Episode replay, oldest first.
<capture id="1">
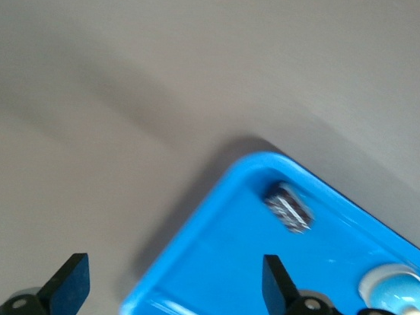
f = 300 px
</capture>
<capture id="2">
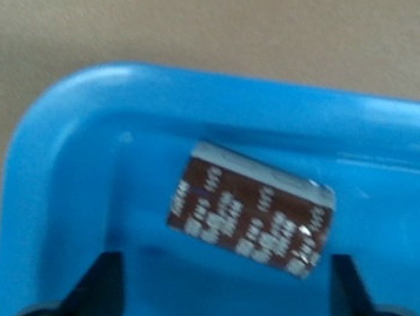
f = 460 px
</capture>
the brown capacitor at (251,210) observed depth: 13 centimeters
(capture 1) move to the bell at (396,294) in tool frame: 22 centimeters right / 9 centimeters down / 13 centimeters forward
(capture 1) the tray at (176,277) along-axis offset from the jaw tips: 16 centimeters
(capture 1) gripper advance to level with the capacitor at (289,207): 11 centimeters
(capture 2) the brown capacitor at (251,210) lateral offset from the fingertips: 1 centimeter right
